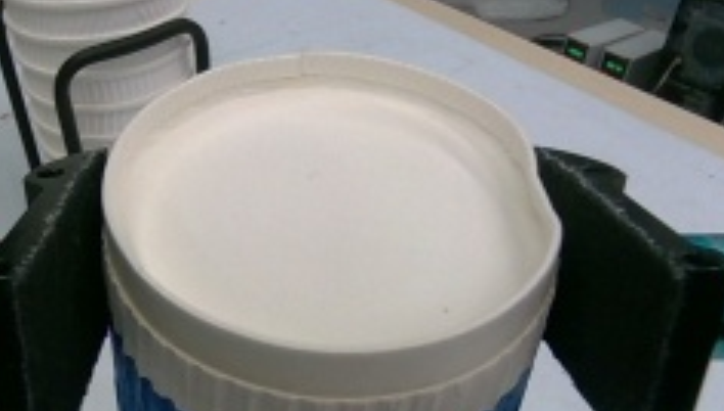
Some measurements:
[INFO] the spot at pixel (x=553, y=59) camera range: 55.7 centimetres
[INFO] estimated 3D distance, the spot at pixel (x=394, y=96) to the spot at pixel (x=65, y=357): 6.5 centimetres
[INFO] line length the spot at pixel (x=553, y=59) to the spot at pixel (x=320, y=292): 51.6 centimetres
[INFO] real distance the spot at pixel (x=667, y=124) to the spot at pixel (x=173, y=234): 46.2 centimetres
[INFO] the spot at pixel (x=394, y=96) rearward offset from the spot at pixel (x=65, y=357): 3.2 centimetres
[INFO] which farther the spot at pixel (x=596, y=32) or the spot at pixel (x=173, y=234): the spot at pixel (x=596, y=32)
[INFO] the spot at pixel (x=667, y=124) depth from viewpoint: 48.3 centimetres
